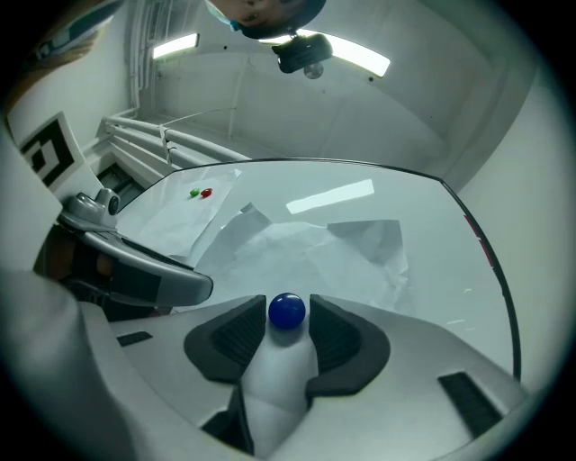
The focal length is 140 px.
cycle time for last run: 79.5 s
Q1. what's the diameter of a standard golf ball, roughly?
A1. About 43 mm

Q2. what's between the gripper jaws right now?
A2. A small round dark blue object is between the jaws.

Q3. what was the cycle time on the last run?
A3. 79.5 s

Q4. Tell me which of the round blue magnet seen at (286, 310) and the spot at pixel (174, 200) is more distant from the lens. Reply in plain English.
A4. For the round blue magnet seen at (286, 310) versus the spot at pixel (174, 200), the deeper object is the spot at pixel (174, 200).

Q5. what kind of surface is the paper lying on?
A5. It's lying on a smooth white tabletop with a dark edge.

Q6. Which is further off, the spot at pixel (176, 137) or the spot at pixel (265, 173)? Reply in plain English.
A6. Of the spot at pixel (176, 137) and the spot at pixel (265, 173), the more distant from the viewpoint is the spot at pixel (176, 137).

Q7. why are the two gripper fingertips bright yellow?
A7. They aren't, they're black.

Q8. Let me know the depth of the spot at pixel (408, 173). Give it in millimetres. Reply in plain English.
A8. Along the camera's viewing axis, the spot at pixel (408, 173) is 289mm out.

